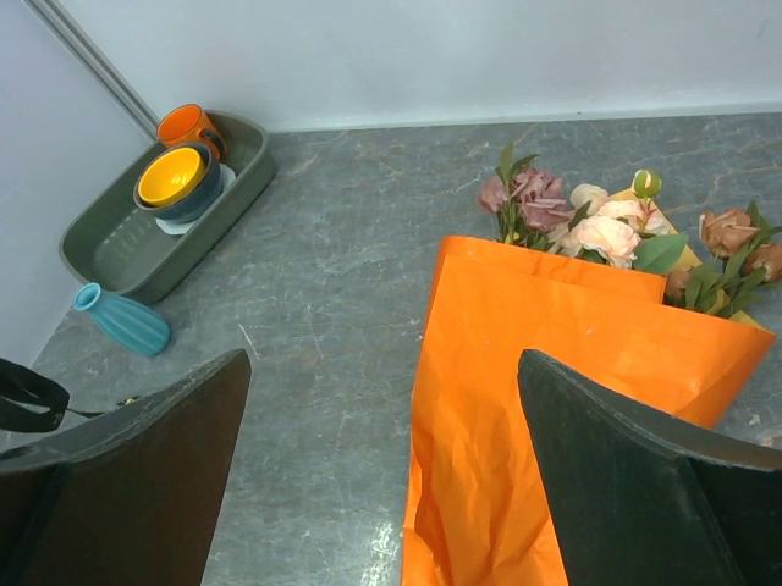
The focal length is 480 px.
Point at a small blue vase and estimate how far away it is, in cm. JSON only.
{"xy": [128, 322], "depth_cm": 59.9}
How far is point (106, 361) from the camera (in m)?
0.680
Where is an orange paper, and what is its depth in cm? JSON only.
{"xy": [477, 528], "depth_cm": 34.1}
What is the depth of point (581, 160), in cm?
60.6
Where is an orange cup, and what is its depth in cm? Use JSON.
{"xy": [186, 125], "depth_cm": 79.1}
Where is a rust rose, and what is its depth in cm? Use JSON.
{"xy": [726, 232], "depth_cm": 43.0}
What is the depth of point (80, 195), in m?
0.839
